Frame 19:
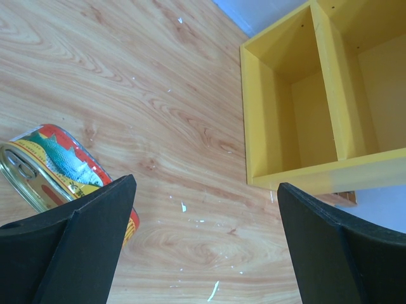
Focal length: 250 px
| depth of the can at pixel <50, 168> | 8.1 inches |
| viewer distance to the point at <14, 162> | 8.6 inches |
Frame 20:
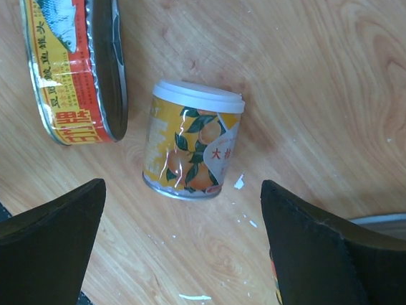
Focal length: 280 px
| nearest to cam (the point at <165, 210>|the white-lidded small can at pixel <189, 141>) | The white-lidded small can at pixel <189, 141> |
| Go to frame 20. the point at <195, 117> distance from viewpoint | 6.9 inches |
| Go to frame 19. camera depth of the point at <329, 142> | 24.6 inches |
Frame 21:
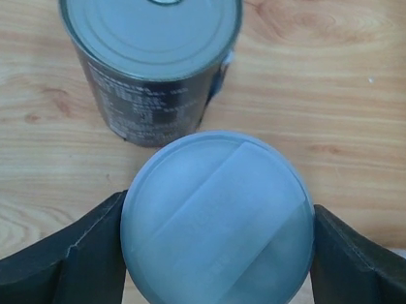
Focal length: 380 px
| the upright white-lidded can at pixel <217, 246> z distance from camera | 4.6 inches |
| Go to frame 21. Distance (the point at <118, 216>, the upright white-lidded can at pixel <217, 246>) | 1.3 inches |
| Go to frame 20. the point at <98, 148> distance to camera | 10.4 inches |
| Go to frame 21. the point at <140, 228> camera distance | 4.7 inches |
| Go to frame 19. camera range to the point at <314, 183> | 19.1 inches |
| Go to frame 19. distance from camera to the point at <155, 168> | 14.1 inches |
